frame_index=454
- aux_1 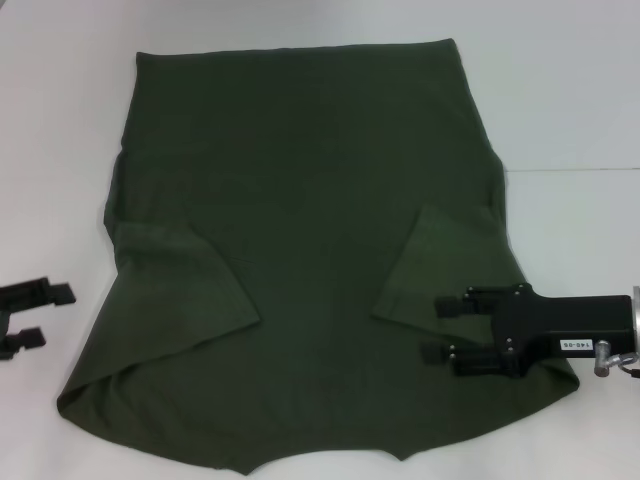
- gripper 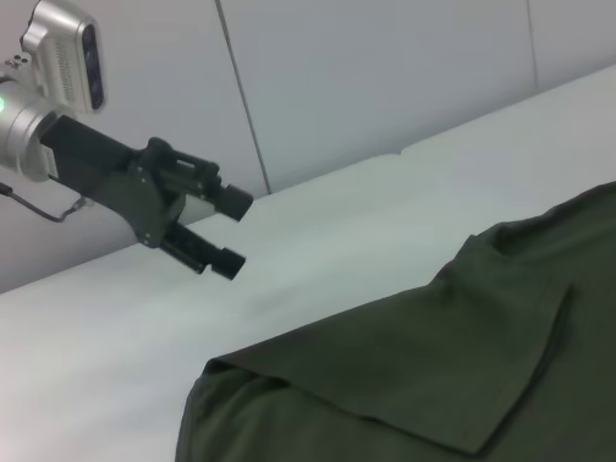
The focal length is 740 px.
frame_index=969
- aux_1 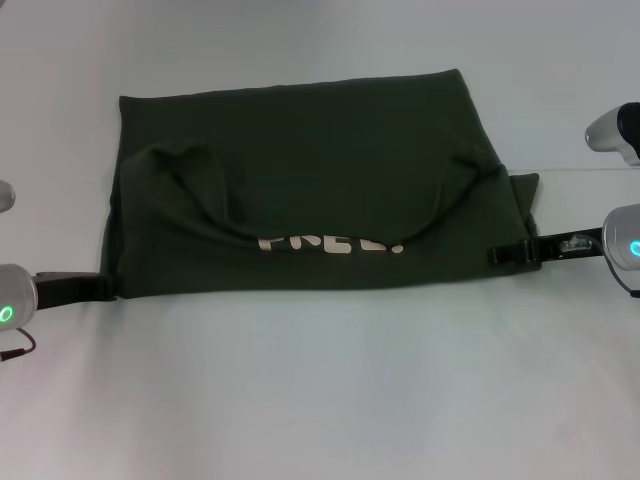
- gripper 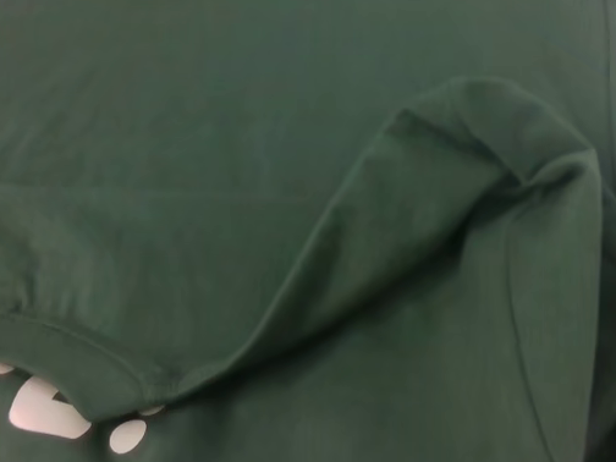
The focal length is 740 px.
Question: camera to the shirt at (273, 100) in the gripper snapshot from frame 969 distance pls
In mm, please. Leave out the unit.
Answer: 352

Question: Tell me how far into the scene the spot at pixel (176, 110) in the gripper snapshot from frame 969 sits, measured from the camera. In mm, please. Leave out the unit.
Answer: 363

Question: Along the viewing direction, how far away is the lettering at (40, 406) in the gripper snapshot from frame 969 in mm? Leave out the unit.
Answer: 254

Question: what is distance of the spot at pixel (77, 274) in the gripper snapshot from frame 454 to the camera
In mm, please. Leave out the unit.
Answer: 768

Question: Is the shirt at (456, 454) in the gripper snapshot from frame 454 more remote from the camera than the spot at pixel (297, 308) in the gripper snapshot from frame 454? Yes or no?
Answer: No

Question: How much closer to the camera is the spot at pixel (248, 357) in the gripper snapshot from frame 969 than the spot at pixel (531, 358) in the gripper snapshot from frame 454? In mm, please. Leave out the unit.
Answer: 203

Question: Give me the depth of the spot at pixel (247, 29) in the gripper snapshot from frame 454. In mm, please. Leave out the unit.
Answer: 819

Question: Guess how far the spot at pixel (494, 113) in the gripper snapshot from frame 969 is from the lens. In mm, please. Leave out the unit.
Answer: 252

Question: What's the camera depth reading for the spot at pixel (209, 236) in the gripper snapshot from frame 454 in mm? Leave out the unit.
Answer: 778

